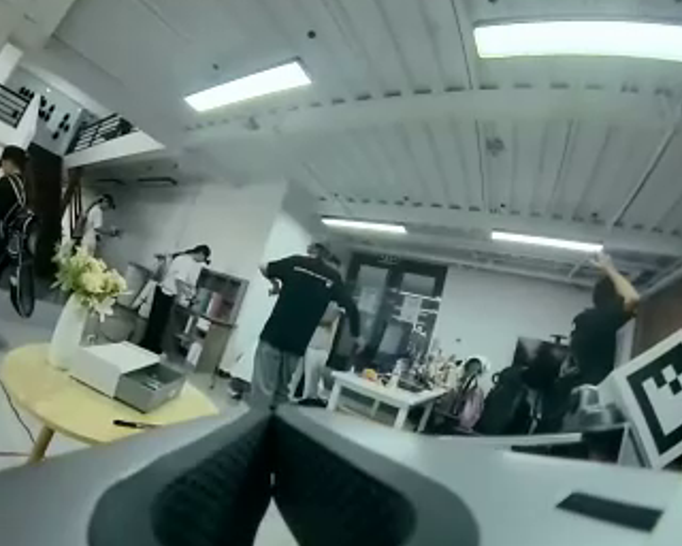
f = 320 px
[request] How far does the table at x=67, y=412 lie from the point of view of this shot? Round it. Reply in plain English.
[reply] Approximately 47 cm.
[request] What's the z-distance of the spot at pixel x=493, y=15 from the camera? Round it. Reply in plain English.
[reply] Somewhere near 150 cm.
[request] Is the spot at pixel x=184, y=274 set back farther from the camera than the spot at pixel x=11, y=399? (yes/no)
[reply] yes
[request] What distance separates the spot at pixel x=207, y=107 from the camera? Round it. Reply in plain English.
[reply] Depth: 227 cm.
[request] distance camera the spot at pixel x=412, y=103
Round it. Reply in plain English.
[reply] Maybe 232 cm.
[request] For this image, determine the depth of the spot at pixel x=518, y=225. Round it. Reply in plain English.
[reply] About 377 cm.
